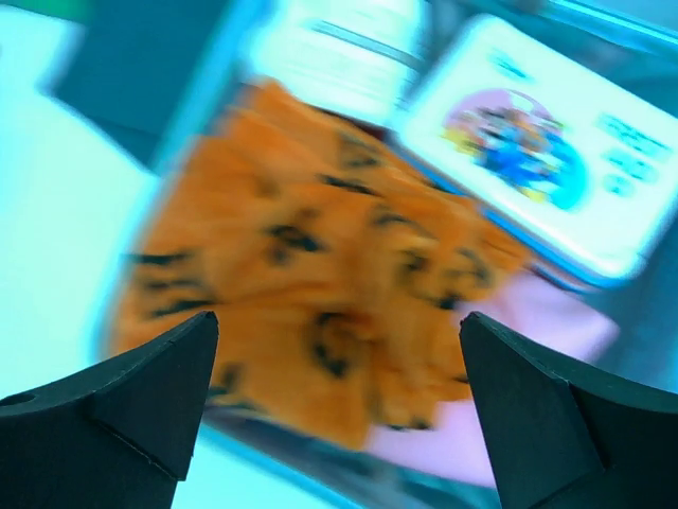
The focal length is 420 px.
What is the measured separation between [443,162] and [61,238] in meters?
0.43

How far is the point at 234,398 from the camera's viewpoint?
0.923 feet

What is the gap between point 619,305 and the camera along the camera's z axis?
0.33 m

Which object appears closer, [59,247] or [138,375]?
[138,375]

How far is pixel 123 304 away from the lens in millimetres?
312

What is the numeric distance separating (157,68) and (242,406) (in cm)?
38.3

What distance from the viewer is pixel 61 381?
0.275ft

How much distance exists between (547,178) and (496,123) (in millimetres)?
57

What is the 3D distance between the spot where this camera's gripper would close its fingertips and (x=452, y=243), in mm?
140

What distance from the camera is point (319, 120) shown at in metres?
0.32

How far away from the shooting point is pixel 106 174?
0.47m

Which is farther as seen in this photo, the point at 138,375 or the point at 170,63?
the point at 170,63

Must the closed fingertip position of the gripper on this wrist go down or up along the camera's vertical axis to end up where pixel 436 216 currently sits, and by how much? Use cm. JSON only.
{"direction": "up", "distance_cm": 5.0}

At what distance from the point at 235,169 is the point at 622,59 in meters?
0.31

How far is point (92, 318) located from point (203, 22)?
348 millimetres

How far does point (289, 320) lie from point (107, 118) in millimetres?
356

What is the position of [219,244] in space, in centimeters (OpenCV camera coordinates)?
(-9.1, -1.1, 30.0)

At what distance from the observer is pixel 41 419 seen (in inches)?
2.44

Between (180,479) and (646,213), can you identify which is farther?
(646,213)

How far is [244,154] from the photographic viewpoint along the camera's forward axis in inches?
12.37

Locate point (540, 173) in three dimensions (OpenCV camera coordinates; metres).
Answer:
(0.144, -0.064, 0.308)

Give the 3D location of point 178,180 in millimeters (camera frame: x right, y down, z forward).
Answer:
(-130, -61, 320)

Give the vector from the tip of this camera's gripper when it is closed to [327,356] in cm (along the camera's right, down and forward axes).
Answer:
(-1.0, 4.4, 13.2)

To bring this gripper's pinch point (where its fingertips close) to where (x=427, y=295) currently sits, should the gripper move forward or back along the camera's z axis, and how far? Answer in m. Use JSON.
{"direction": "forward", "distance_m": 0.120}

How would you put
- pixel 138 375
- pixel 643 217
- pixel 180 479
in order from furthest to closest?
pixel 643 217
pixel 180 479
pixel 138 375

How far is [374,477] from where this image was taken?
32.7 cm

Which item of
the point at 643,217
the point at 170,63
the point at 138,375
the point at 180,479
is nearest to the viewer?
the point at 138,375
